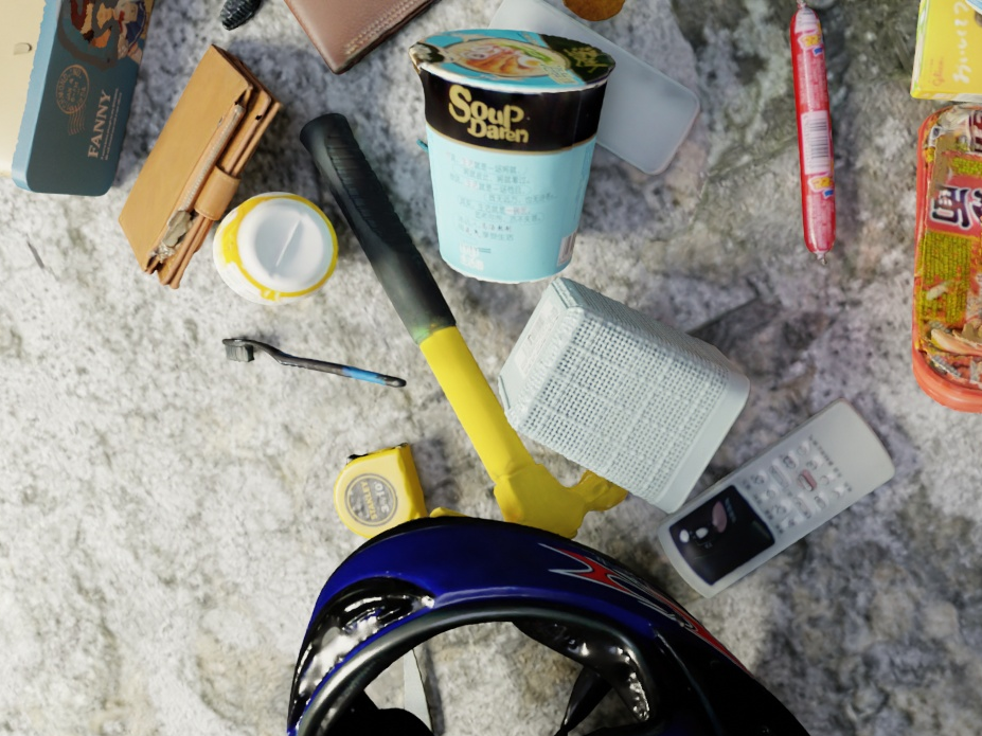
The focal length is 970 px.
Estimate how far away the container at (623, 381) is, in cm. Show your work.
Opposite edges: (518, 336), (719, 446)
Physical size ≈ 13.1 cm
Size in pixels = √((719 - 518)² + (446 - 336)²) = 229 px
Depth = focal length · physical size / size in pixels = 970 · 13.1 / 229 = 55.5 cm
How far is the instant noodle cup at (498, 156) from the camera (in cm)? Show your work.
Opposite edges: (511, 30), (511, 284)
Physical size ≈ 14.4 cm
Size in pixels = 284 - 30 = 254 px
Depth = focal length · physical size / size in pixels = 970 · 14.4 / 254 = 55.0 cm
